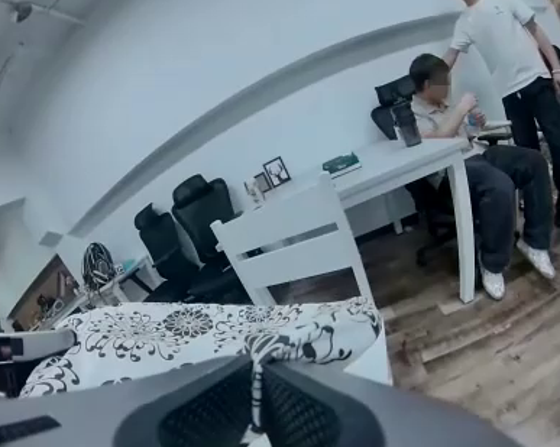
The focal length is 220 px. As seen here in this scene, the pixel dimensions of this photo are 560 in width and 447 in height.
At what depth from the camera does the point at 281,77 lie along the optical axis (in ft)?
4.702

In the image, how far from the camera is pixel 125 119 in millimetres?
1541

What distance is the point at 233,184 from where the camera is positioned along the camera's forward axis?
1696 millimetres

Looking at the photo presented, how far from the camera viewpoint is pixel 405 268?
1247 mm

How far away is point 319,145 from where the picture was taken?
155.3 centimetres

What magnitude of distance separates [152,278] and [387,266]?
2069 millimetres

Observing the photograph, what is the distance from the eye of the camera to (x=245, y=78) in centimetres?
144.1

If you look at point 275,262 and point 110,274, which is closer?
point 275,262

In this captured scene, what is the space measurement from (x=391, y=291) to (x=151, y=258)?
2.015 metres

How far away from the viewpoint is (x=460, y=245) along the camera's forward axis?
780mm

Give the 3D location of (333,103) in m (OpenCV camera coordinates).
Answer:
(0.377, -0.848, 1.454)

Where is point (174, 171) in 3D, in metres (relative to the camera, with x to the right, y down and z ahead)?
(-0.862, -0.446, 1.689)

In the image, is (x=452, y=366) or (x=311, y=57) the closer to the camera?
(x=452, y=366)

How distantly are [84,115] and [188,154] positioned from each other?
118.2cm

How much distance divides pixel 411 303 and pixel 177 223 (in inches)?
70.44

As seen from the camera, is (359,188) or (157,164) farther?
(157,164)

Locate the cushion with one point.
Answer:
(178,326)

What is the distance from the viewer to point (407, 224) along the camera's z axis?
165.6cm
